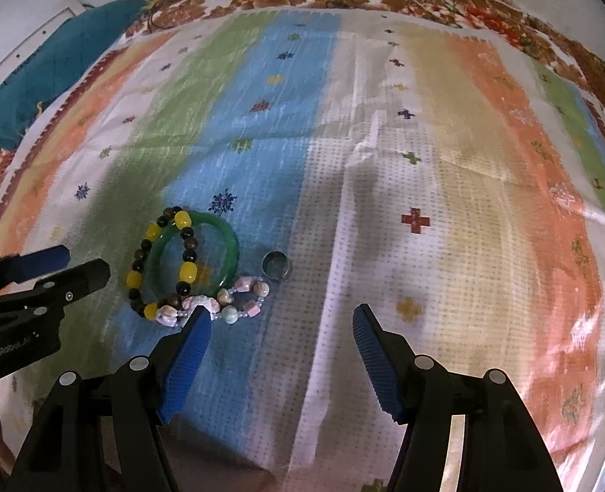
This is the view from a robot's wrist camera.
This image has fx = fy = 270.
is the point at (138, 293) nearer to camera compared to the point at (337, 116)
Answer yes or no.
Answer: Yes
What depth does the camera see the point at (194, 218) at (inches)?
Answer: 7.6
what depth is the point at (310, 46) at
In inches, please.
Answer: 11.4
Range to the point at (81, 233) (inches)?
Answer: 7.7
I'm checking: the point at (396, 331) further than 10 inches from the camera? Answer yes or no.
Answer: No
